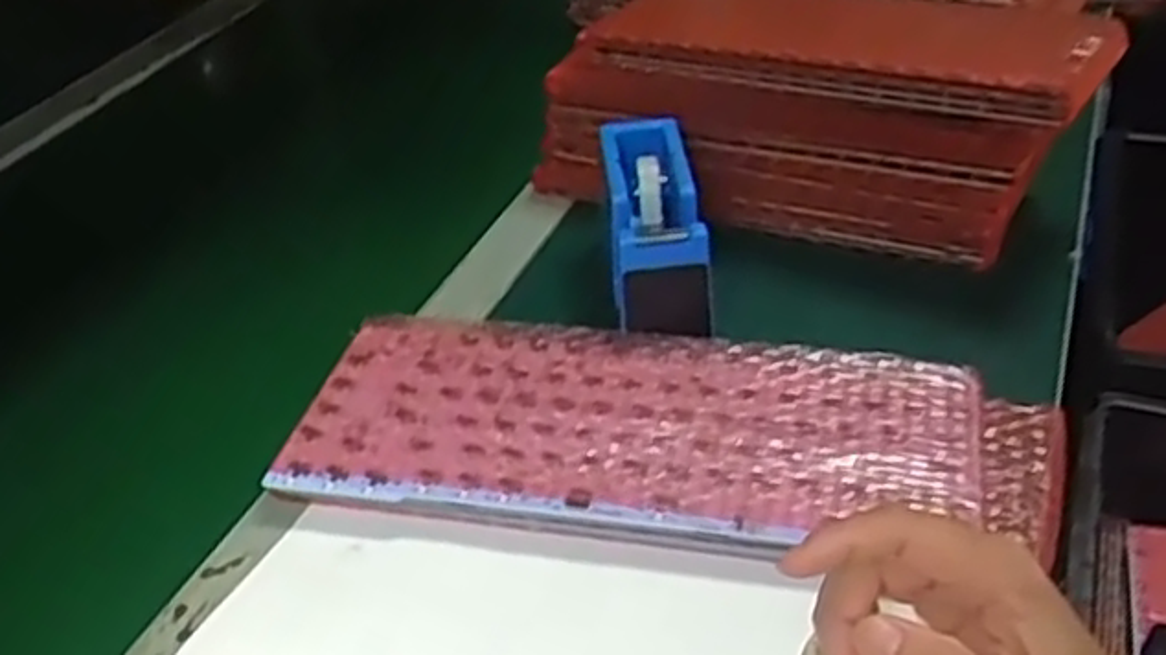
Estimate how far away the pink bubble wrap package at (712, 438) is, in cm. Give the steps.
Edge pixels: (300, 417), (1065, 478)
Real size ≈ 35.3 cm
Size in the image = √((1065 − 300)² + (478 − 417)²) = 767 px
Focal length ≈ 1170 px
Distance from the camera = focal length × real size ÷ size in the image = 1170 × 35.3 ÷ 767 = 53.8 cm
